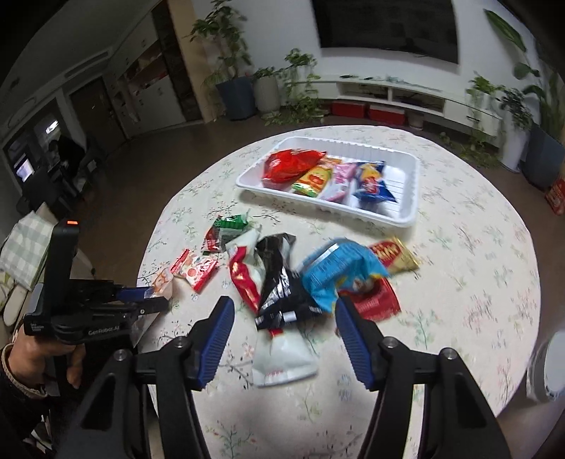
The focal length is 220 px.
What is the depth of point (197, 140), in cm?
217.3
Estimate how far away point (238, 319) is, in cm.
21.7
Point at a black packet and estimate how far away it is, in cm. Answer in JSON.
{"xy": [285, 303], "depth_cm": 17.3}
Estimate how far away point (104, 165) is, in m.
3.00
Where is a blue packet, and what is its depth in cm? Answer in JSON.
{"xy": [344, 265], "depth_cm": 17.6}
